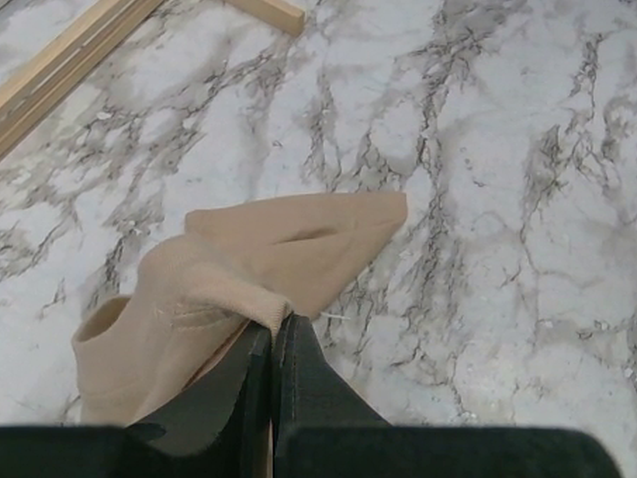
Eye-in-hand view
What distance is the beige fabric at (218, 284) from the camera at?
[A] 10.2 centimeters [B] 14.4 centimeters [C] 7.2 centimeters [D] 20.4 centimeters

[B] 14.4 centimeters

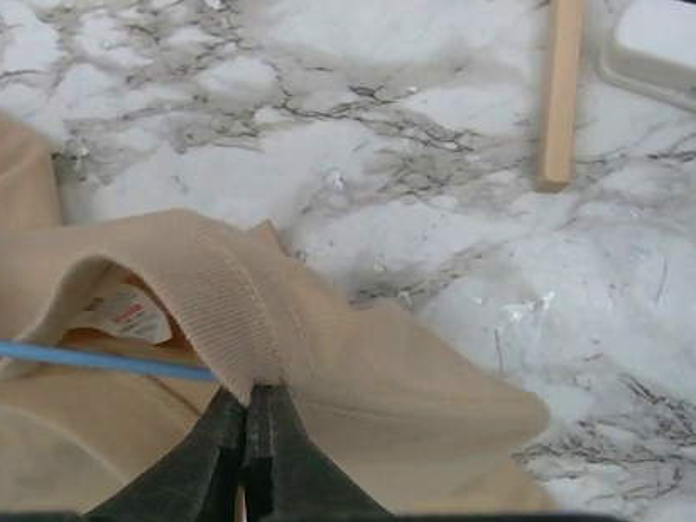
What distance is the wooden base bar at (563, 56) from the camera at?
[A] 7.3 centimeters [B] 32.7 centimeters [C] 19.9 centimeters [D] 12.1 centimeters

[B] 32.7 centimeters

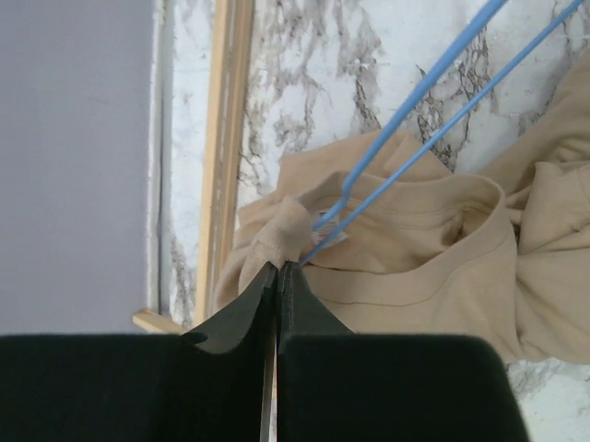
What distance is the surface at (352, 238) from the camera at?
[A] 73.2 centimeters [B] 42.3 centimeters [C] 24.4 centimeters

[C] 24.4 centimeters

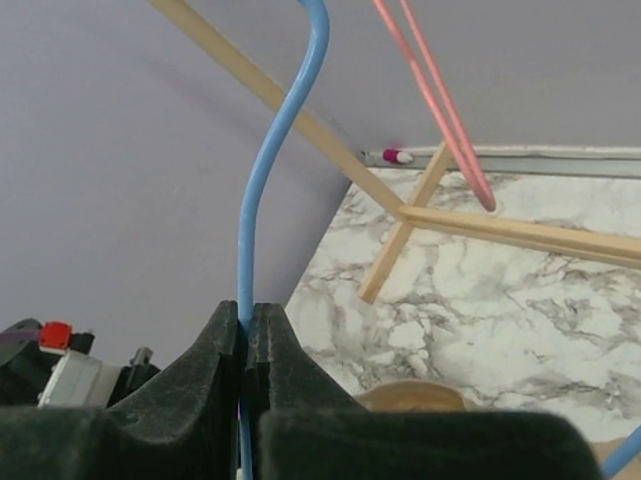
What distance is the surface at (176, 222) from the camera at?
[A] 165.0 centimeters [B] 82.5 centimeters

[B] 82.5 centimeters

